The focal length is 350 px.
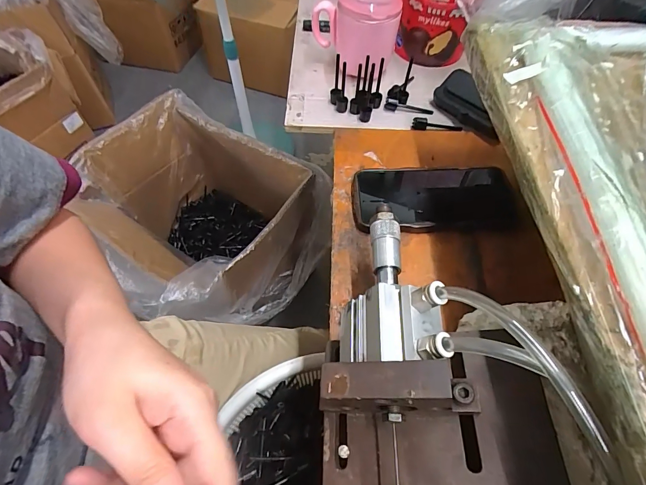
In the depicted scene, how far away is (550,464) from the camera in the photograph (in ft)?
0.672

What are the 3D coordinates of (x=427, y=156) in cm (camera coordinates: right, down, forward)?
(12.3, -10.1, 41.7)

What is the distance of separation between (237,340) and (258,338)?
3.4cm

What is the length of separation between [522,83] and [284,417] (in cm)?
43.0

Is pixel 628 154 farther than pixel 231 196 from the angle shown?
No

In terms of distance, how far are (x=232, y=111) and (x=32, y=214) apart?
146.9 centimetres

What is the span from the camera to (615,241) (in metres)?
0.174

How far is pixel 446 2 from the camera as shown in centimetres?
44.2

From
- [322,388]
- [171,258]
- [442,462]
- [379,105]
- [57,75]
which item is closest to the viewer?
[322,388]

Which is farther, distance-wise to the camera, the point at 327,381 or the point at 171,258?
the point at 171,258

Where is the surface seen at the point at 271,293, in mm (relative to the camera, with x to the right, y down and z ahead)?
(-122, 119, 827)

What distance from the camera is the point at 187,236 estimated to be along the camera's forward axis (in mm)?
1093

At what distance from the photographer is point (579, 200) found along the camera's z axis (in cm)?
19.5

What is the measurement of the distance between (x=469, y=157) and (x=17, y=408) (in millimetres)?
461

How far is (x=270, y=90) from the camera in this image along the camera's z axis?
1597 mm

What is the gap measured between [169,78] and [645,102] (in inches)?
74.22

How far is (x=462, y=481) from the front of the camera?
0.690 feet

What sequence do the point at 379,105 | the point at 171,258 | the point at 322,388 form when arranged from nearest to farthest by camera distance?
the point at 322,388
the point at 379,105
the point at 171,258

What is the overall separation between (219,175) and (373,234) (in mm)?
880

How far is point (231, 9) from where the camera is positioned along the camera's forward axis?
4.618 ft

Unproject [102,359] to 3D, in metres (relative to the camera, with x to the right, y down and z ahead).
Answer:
(-0.108, 0.057, 0.172)

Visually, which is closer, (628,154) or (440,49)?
(628,154)

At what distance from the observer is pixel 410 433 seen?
0.756 feet
